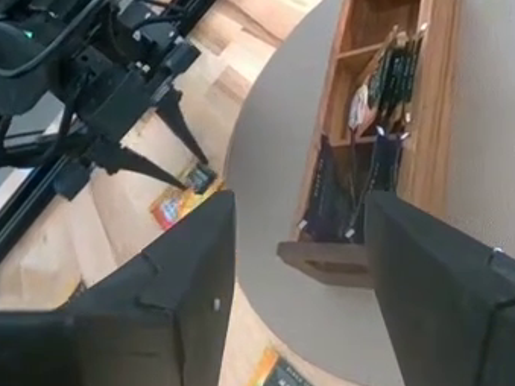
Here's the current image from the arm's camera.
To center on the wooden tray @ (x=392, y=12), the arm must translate right.
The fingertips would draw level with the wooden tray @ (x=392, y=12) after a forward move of 32.6 cm.
